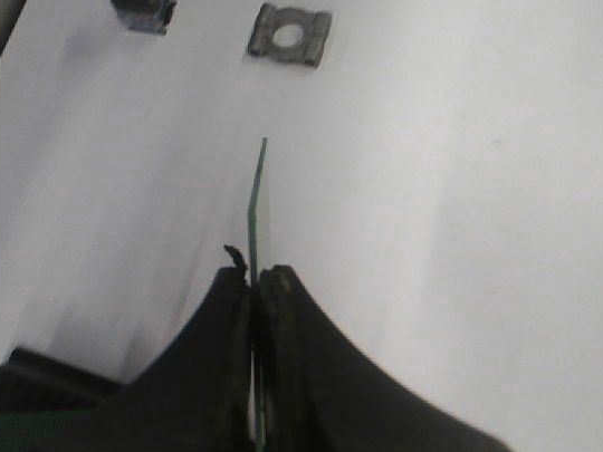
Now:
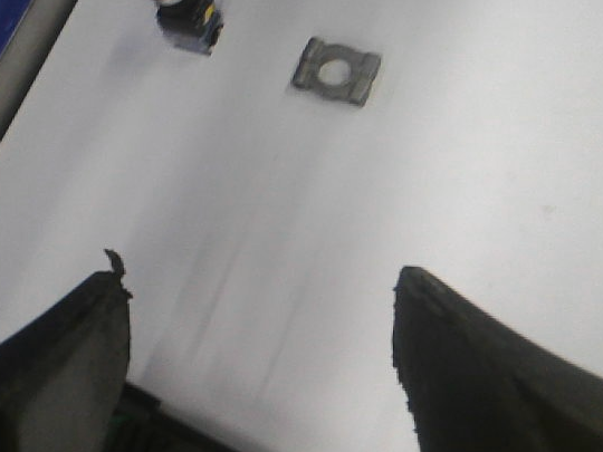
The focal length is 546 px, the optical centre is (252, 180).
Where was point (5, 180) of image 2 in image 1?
out of view
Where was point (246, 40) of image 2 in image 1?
[199, 16]
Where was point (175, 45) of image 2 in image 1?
[130, 27]
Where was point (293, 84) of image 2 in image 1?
[248, 52]
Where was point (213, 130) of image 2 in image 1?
[175, 105]
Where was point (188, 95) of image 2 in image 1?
[146, 75]
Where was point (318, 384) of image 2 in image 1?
hidden
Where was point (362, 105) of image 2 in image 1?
[317, 65]
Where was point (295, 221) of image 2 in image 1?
[264, 182]
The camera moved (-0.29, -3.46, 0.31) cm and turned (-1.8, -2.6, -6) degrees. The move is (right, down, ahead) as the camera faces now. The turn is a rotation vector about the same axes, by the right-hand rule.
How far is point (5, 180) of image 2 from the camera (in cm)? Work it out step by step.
Match in image 1: out of view, so can't triangulate
Depth: about 41.4 cm
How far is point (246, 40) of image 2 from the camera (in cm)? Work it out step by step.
Match in image 1: (199, 16)
Lens distortion: small
Without the rotation = (199, 16) rotated by (1.8, 2.6, 6) degrees = (242, -6)
Parallax in y = -6 - 40 = -46 px
Pixels from centre = -6 - 180 = -186 px
Depth = (focal length * move down - pixels from centre * move ahead) / parallax = (546 * (-3.46) - (-186) * 0.31) / (-46) = (-1889.16 - (-57.66)) / (-46) = -1831.5 / (-46) = 39.8 cm
